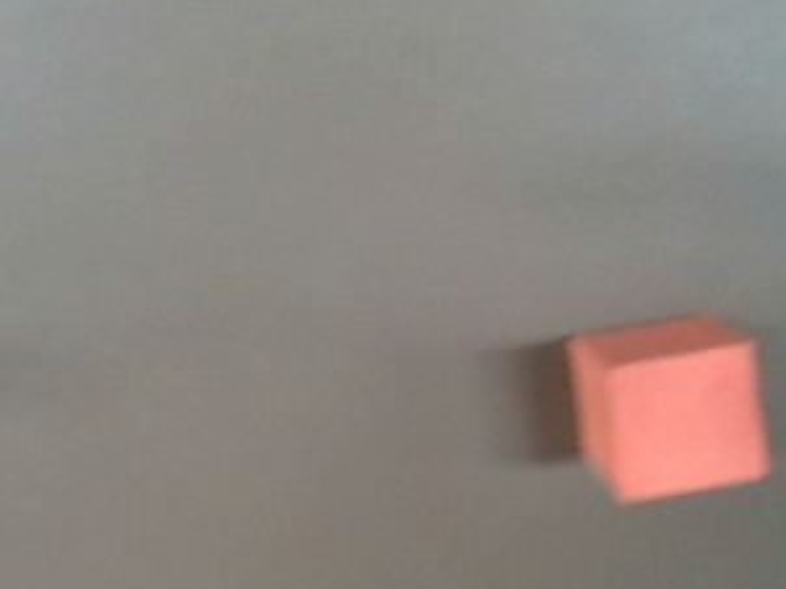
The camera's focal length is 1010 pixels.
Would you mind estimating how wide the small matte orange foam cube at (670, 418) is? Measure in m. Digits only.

0.078

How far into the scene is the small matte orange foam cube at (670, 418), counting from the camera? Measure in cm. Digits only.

41.7

